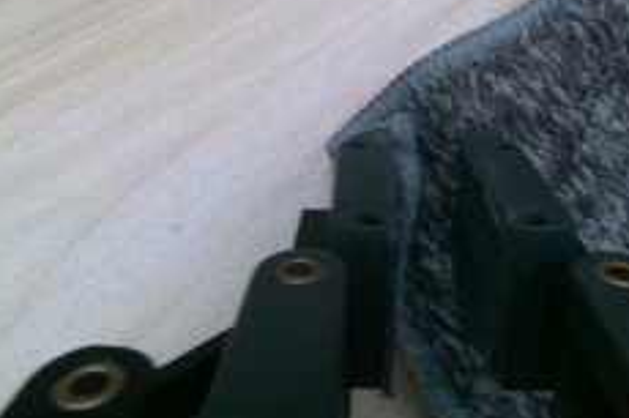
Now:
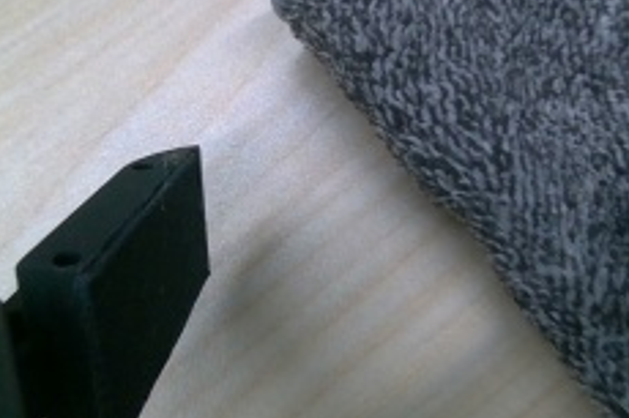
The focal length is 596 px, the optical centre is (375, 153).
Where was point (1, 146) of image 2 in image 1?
[228, 131]
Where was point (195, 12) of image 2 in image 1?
[416, 14]
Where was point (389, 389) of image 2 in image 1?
out of view
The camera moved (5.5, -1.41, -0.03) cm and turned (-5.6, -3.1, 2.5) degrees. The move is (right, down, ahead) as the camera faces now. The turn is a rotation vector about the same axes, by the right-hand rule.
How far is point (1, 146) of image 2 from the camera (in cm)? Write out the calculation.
Match in image 1: (228, 131)
Lens distortion: small
With the camera's turn undone = (228, 131) rotated by (5.6, 3.1, -2.5) degrees = (259, 79)
Disparity in x = 259 − 1 = 258 px
Pixels from centre = 259 − 375 = -116 px
Depth = (focal length × move right − pixels from centre × move ahead) ÷ disparity = (596 × 5.5 − (-116) × (-0.03)) ÷ 258 = (3278 − 3.48) ÷ 258 = 3274.52 ÷ 258 = 12.7 cm
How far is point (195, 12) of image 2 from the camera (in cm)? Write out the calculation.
Match in image 1: (416, 14)
Lens distortion: small
With the camera's turn undone = (416, 14) rotated by (5.6, 3.1, -2.5) degrees = (443, -52)
Disparity in x = 443 − 195 = 248 px
Pixels from centre = 443 − 375 = 68 px
Depth = (focal length × move right − pixels from centre × move ahead) ÷ disparity = (596 × 5.5 − 68 × (-0.03)) ÷ 248 = (3278 − (-2.04)) ÷ 248 = 3280.04 ÷ 248 = 13.2 cm
